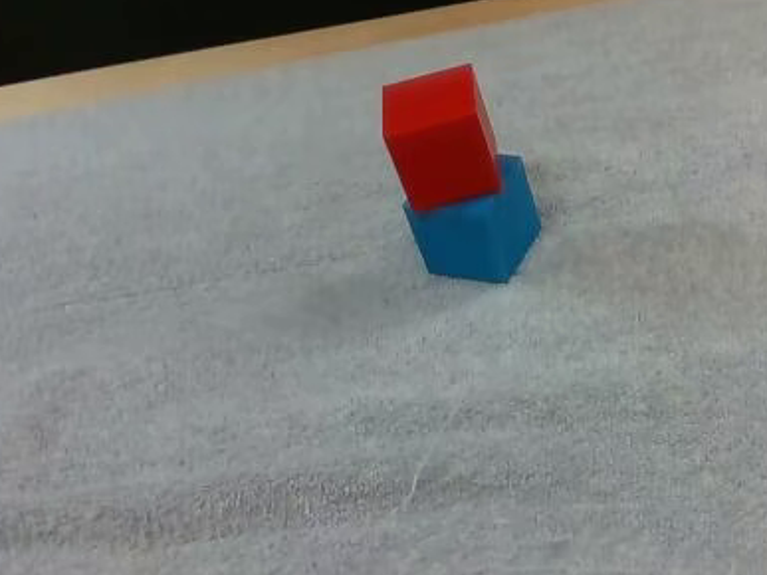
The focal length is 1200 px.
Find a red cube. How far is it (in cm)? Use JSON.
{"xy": [437, 131], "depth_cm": 47.5}
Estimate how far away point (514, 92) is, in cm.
63.0
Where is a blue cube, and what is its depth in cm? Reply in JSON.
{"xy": [476, 238], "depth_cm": 50.7}
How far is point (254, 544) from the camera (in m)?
0.45
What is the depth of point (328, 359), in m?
0.51
